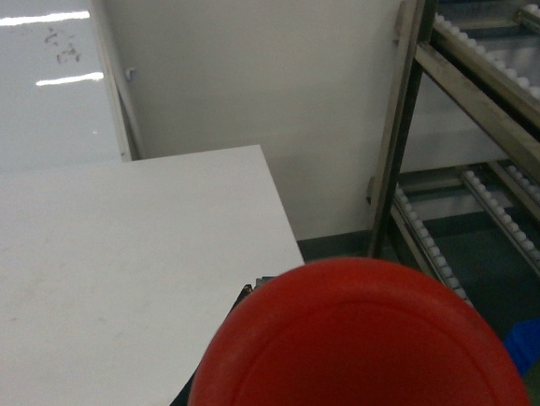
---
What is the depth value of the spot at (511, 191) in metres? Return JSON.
{"value_m": 1.225}
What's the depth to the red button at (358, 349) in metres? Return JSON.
{"value_m": 0.069}
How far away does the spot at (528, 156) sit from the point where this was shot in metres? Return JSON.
{"value_m": 0.588}
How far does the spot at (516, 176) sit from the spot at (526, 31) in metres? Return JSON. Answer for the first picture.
{"value_m": 0.476}
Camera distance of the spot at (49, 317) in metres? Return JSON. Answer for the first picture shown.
{"value_m": 0.449}
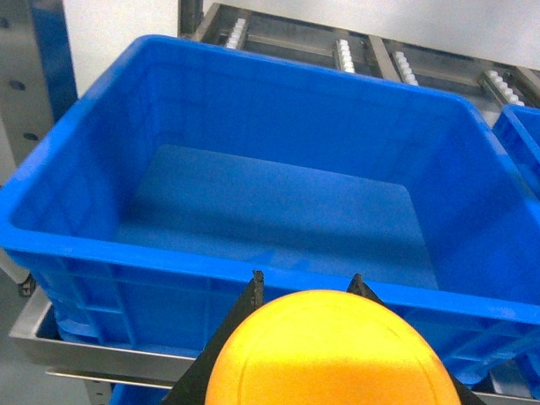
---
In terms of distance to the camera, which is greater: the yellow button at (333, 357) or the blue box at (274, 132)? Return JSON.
{"value": "blue box"}
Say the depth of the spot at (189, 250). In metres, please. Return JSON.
{"value_m": 0.413}
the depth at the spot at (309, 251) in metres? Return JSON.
{"value_m": 0.441}
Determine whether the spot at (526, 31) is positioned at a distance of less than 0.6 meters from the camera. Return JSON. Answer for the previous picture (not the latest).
{"value": false}
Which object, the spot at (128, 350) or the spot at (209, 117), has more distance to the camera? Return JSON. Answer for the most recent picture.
{"value": "spot at (209, 117)"}
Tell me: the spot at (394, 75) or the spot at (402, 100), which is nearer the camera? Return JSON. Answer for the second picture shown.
{"value": "spot at (402, 100)"}
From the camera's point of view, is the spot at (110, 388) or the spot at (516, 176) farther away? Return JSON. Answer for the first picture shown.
{"value": "spot at (516, 176)"}
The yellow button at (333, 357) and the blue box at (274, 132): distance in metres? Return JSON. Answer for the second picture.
{"value_m": 0.452}
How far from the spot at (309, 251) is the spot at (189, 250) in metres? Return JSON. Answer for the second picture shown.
{"value_m": 0.145}
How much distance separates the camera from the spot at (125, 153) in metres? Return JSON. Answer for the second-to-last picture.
{"value_m": 0.721}
